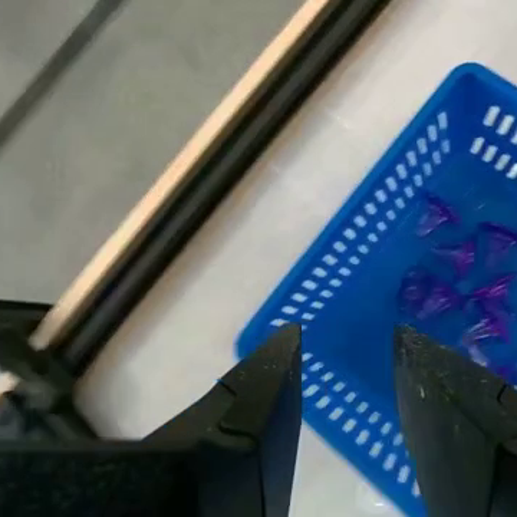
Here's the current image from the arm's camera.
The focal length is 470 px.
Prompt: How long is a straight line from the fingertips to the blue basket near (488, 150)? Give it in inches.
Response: about 5.8 in

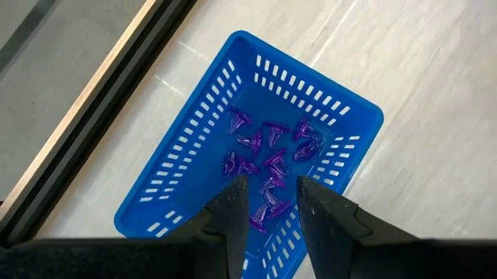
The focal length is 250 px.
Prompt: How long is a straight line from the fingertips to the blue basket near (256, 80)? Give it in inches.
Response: about 4.8 in

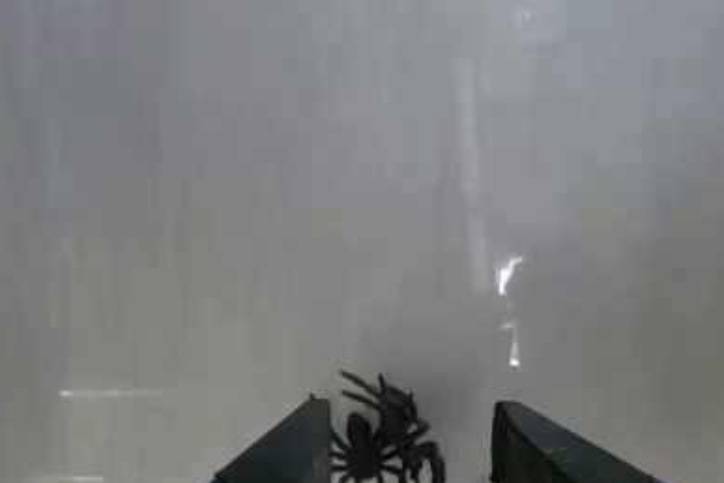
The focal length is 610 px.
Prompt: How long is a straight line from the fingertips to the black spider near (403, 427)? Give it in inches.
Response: about 1.4 in

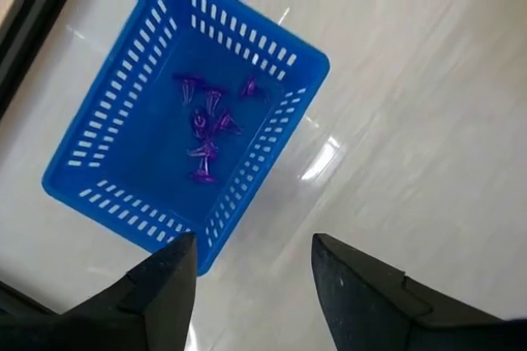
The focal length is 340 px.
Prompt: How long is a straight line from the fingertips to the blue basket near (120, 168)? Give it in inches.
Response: about 6.6 in

